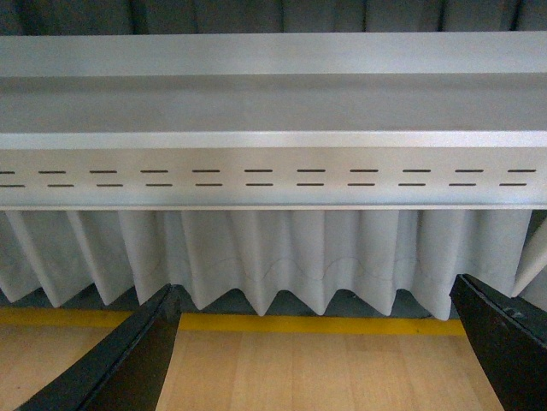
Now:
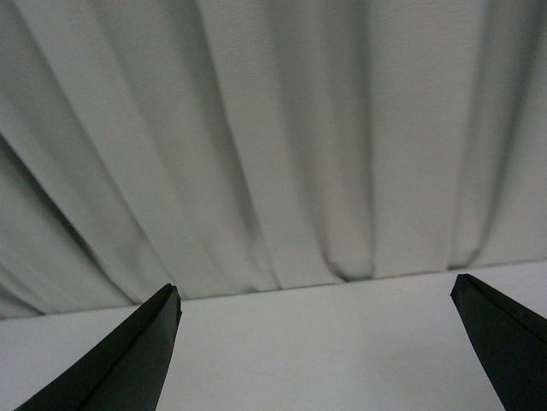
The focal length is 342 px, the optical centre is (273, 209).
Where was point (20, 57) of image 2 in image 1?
out of view
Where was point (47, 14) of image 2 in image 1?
out of view
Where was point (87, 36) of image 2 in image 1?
out of view
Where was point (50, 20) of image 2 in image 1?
out of view
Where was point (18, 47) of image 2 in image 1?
out of view
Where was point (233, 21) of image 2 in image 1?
out of view
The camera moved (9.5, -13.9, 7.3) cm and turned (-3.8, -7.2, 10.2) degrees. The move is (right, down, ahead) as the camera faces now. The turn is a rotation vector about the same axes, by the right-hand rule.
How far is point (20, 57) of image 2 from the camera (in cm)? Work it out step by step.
In image 1: out of view, so can't triangulate
Depth by eye ≈ 28.8 cm
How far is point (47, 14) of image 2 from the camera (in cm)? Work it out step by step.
In image 1: out of view, so can't triangulate
Depth by eye ≈ 25.7 cm
